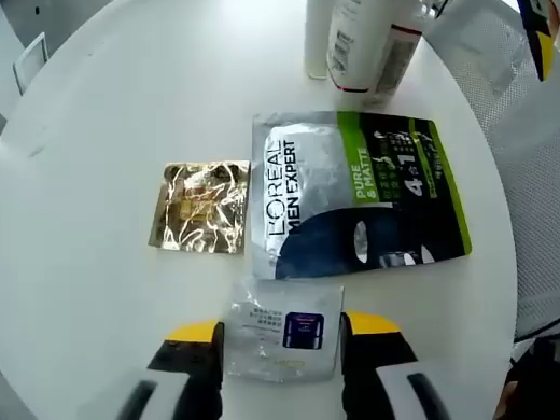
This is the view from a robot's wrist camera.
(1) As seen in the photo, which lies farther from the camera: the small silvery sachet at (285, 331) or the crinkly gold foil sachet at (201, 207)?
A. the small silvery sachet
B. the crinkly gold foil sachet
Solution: B
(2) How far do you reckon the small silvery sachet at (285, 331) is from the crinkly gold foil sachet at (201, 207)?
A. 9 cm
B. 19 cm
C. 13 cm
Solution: A
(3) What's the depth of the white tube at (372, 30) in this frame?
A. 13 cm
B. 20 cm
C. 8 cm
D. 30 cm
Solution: C
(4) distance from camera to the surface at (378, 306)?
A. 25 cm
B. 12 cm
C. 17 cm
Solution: B
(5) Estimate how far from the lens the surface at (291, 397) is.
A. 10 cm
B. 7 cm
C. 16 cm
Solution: A
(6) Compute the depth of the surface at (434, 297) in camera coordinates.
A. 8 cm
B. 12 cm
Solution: B
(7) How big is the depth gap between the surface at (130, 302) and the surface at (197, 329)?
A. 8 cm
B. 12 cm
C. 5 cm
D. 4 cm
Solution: D
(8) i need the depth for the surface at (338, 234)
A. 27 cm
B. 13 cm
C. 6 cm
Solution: B
